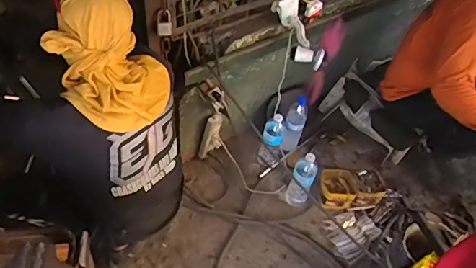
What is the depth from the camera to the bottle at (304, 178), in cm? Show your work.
Edge pixels: (311, 152), (293, 205)
True size parallel to the image plane: about 20.1 cm
Size in the image = sqrt((311 - 293)^2 + (205 - 152)^2) = 56 px
Focal length: about 460 px
Distance from the camera = focal length * true size / size in the image = 460 * 20.1 / 56 = 165.1 cm
